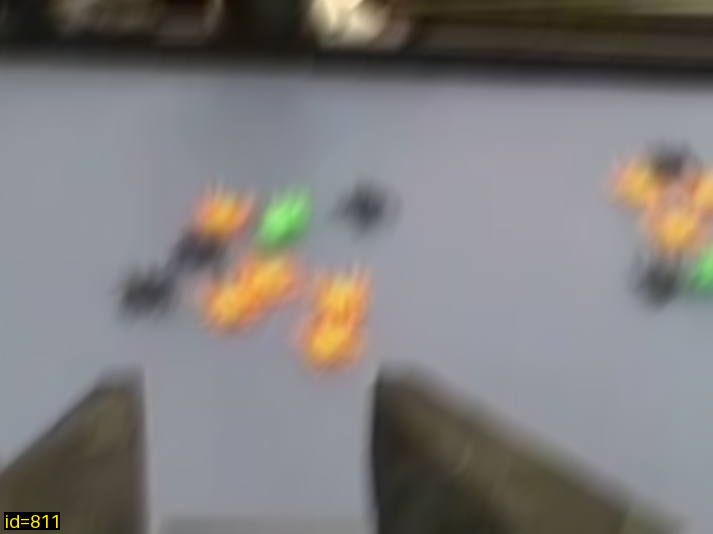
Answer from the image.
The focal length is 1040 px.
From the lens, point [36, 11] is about 58.5 cm away.
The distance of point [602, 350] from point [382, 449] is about 40.4 cm.
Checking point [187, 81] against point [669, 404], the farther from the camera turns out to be point [187, 81].
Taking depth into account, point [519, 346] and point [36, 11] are 33.2 cm apart.
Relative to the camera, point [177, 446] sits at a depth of 40.4 cm.
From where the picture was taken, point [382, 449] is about 10.2 cm away.
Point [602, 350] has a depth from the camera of 49.2 cm.
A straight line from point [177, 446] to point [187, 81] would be 27.2 cm long.
